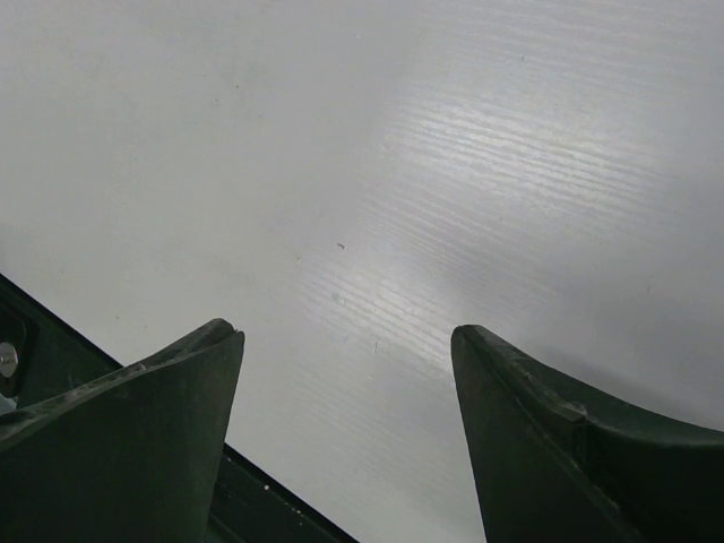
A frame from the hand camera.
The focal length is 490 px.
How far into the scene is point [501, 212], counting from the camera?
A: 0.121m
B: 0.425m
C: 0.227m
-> C
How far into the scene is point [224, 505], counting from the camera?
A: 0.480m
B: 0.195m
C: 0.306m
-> C
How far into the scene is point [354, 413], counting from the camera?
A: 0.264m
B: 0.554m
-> A
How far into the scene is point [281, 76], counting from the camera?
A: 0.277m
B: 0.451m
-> A
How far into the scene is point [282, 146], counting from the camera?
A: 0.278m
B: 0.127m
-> A
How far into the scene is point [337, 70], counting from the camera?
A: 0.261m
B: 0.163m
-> A
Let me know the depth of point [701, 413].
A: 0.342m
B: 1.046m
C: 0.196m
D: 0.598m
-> C
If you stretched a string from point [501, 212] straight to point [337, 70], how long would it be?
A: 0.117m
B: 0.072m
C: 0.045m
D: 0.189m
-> A
